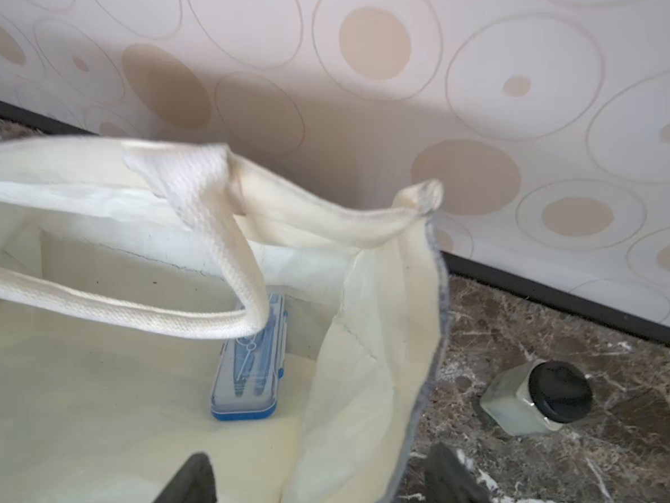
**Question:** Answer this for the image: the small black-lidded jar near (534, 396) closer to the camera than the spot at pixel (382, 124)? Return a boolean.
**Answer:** true

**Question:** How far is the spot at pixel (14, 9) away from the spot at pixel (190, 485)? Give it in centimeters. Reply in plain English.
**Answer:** Straight-line distance, the spot at pixel (14, 9) to the spot at pixel (190, 485): 52 cm.

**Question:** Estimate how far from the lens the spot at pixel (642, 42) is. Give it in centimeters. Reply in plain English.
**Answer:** From the viewpoint of this photo, the spot at pixel (642, 42) is 24 cm away.

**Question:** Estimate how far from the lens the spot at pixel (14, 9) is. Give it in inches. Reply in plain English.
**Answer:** The spot at pixel (14, 9) appears at a camera distance of 15 in.

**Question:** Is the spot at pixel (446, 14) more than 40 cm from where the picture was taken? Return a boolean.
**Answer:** false

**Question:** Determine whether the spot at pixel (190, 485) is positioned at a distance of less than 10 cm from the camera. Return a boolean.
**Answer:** true

